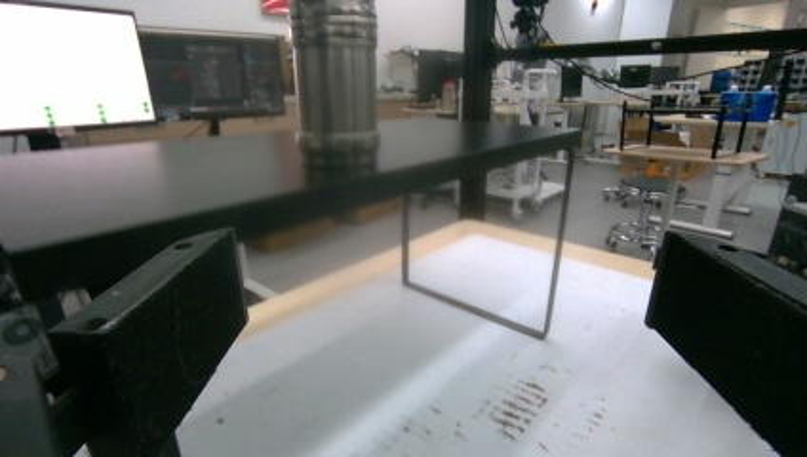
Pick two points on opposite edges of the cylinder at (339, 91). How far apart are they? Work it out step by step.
True span: about 3.7 cm
Opposite edges: (297, 92), (375, 91)
Apparent span = sqrt((375 - 297)^2 + (92 - 91)^2) = 78 px
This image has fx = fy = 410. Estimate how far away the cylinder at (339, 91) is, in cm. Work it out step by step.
Distance from the camera = focal length * true span / apparent span = 410 * 3.7 / 78 = 19.4 cm
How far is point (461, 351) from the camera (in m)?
0.42
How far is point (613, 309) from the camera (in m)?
0.50
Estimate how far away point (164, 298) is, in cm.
6.4
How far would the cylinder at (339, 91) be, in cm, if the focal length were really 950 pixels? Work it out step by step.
Distance from the camera = focal length * true span / apparent span = 950 * 3.7 / 78 = 45.1 cm
